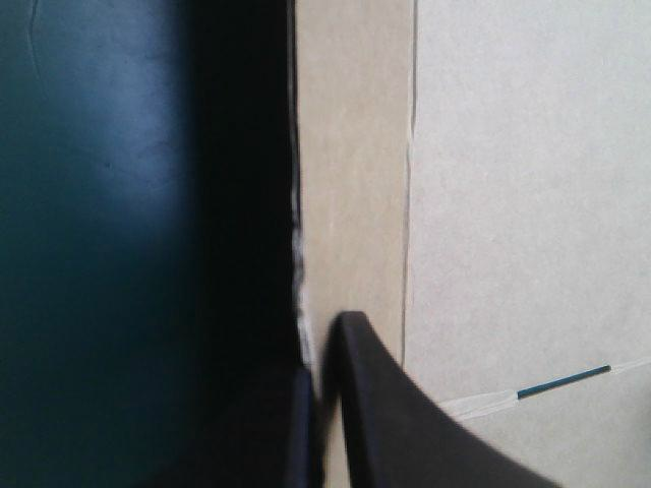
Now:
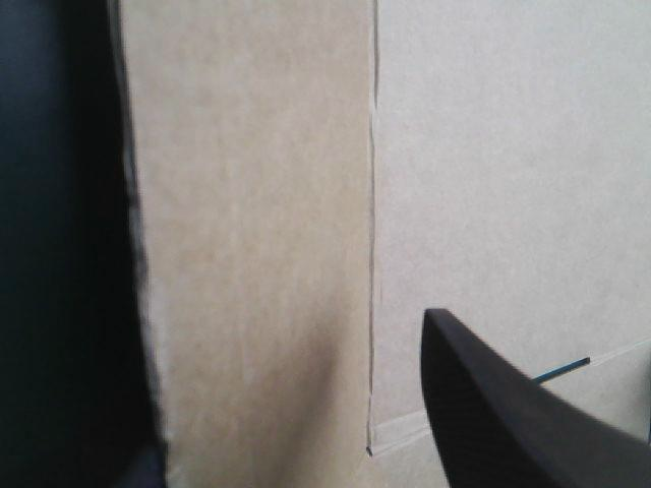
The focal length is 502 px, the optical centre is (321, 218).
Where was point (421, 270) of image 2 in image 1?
[450, 278]
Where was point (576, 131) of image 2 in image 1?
[600, 156]
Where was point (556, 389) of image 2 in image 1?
[576, 393]
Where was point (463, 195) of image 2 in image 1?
[490, 213]
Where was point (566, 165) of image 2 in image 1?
[589, 187]
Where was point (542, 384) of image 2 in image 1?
[562, 387]
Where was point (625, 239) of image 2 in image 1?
[648, 256]
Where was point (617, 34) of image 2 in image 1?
[643, 67]
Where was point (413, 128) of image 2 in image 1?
[446, 154]
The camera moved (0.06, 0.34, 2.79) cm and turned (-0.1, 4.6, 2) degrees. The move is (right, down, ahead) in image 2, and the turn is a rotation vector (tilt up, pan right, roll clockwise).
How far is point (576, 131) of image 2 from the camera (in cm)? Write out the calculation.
Match in image 1: (600, 156)
Lens distortion: small
Corrected for the turn = (600, 156) rotated by (0.1, -4.6, -2) degrees = (547, 149)
Shift in x = 547 - 576 = -29 px
Pixels from centre = 547 - 321 = 226 px
Depth = (focal length × move right - pixels from centre × move ahead) / shift = (502 × 0.06 - 226 × 2.79) / (-29) = (30.12 - 630.54) / (-29) = -600.42 / (-29) = 20.7 cm
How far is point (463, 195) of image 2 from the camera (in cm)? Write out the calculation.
Match in image 1: (490, 213)
Lens distortion: small
Corrected for the turn = (490, 213) rotated by (0.1, -4.6, -2) degrees = (446, 207)
Shift in x = 446 - 463 = -17 px
Pixels from centre = 446 - 321 = 125 px
Depth = (focal length × move right - pixels from centre × move ahead) / shift = (502 × 0.06 - 125 × 2.79) / (-17) = (30.12 - 348.75) / (-17) = -318.63 / (-17) = 18.7 cm
